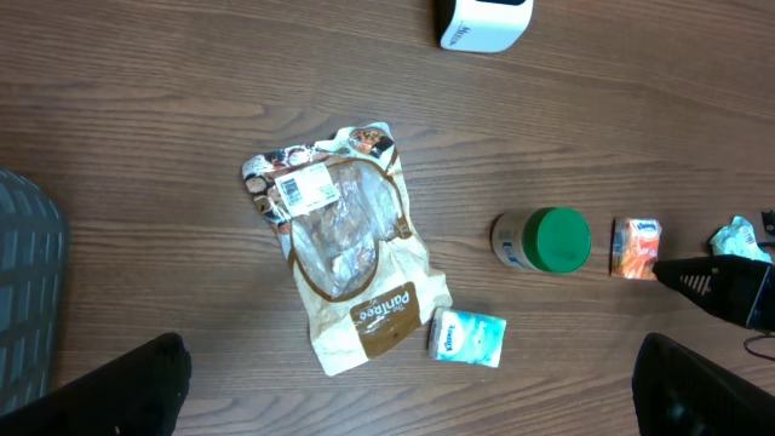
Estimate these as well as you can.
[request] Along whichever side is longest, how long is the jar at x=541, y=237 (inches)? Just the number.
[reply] 3.9
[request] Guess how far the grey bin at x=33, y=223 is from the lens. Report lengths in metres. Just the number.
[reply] 0.253
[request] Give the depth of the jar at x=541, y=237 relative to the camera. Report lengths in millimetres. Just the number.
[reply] 374
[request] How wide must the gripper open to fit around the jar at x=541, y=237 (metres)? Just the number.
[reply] 0.060
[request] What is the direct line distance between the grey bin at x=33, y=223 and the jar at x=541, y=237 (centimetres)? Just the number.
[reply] 39.6
